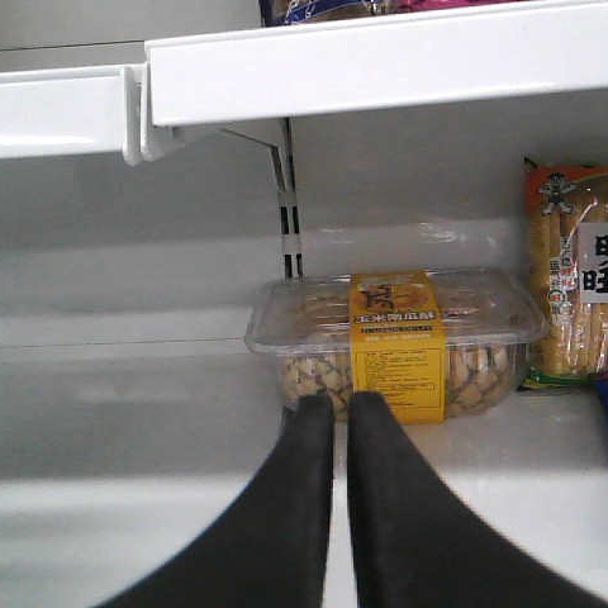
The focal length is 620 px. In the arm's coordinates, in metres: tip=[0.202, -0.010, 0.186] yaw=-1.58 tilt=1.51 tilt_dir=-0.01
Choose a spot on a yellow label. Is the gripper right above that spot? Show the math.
Yellow label: pixel (397, 329)
Going straight down, the gripper lands at: (339, 441)
Offset right in the picture ≈ 0.039 m
Offset up in the picture ≈ 0.329 m
Picture right, in the arm's axes = (cos(yaw), sin(yaw)) = (cos(-1.58), sin(-1.58)) = (-0.009, -1.000)
Picture up, in the arm's axes = (-sin(yaw), cos(yaw)) = (1.000, -0.009)
Move = offset right × picture right + offset up × picture up = 0.039 × (-0.009, -1.000) + 0.329 × (1.000, -0.009) = (0.329, -0.042) m
Target = tip + move = (0.202, -0.010) + (0.329, -0.042) = (0.531, -0.052) m
Length of the move = √(0.329² + (-0.042)²) = 0.332 m
Lined up (within 0.02 m)? 0.332 ≥ 0.02, so no
